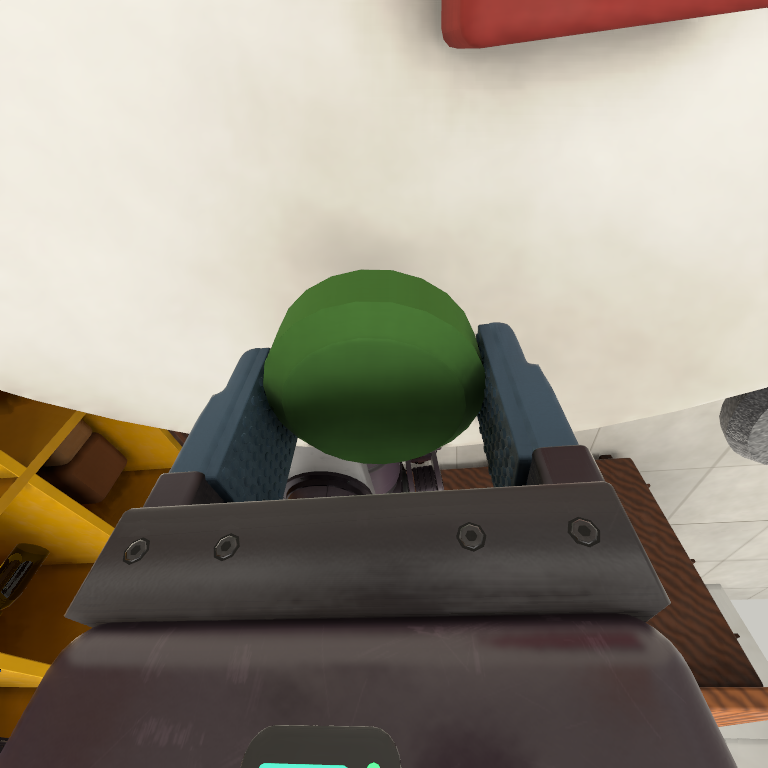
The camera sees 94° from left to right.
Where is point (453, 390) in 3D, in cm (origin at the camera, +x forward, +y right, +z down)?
(10.2, 2.0, 0.2)

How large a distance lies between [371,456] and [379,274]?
0.062 metres

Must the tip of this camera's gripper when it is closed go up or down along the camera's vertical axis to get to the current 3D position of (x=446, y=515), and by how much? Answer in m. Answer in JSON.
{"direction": "down", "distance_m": 0.026}

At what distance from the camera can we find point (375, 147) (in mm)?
162

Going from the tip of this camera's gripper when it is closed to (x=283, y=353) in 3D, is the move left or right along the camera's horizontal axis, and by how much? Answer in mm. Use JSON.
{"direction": "left", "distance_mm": 26}

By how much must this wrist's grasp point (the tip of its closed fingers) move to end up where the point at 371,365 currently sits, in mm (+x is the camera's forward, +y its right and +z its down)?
(-35, -2, -2)

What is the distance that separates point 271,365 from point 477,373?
0.060m

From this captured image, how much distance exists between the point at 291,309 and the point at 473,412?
65mm

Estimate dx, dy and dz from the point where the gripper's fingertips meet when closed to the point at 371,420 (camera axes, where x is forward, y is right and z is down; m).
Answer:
(-0.019, -0.002, 0.014)

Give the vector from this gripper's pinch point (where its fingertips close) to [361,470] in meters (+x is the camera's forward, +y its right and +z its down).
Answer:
(0.566, -0.042, 0.172)

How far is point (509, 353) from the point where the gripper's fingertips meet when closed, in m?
0.049

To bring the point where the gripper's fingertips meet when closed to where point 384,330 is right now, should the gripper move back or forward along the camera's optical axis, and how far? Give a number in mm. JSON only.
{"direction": "back", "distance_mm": 41}

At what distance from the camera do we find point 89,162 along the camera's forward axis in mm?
168

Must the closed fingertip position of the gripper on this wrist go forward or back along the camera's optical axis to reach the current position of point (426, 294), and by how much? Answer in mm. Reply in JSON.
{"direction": "back", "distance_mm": 33}

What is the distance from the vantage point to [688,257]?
19.4 cm

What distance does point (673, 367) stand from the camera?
247 millimetres

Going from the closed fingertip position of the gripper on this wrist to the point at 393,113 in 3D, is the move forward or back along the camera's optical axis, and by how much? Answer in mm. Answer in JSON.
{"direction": "forward", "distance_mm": 22}

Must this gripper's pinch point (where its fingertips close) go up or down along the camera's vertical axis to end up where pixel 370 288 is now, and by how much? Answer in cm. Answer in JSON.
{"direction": "up", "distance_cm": 2.3}

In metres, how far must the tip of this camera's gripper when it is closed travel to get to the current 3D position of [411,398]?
0.029

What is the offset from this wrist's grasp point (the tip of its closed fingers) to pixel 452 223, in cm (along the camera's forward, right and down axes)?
(5.2, 3.7, -8.0)
